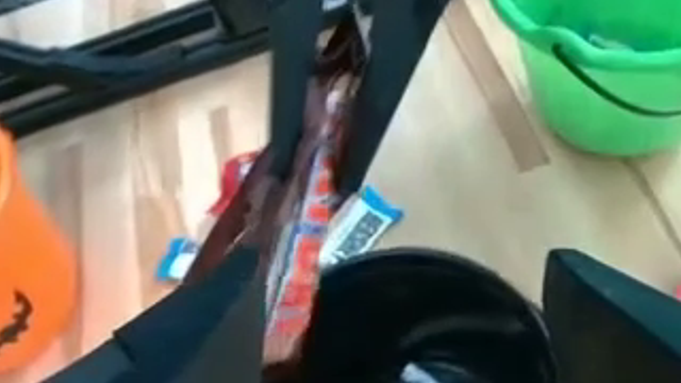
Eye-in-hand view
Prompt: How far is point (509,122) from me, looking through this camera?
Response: I'd estimate 50.6 centimeters.

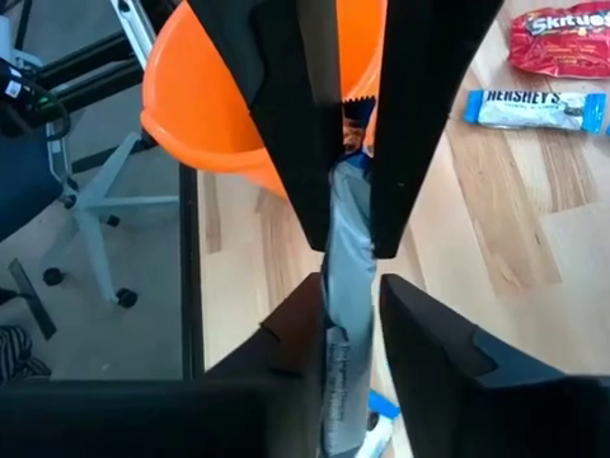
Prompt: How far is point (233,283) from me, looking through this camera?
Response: I'd estimate 35.8 centimeters.

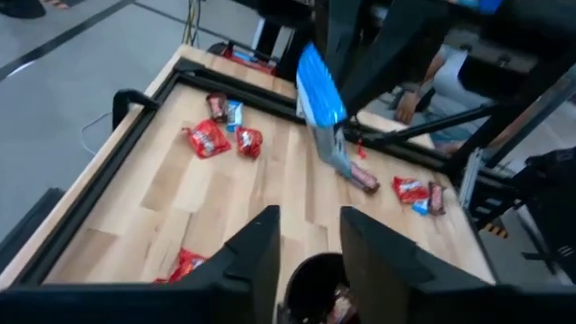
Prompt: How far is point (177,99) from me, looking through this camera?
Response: I'd estimate 65.2 centimeters.

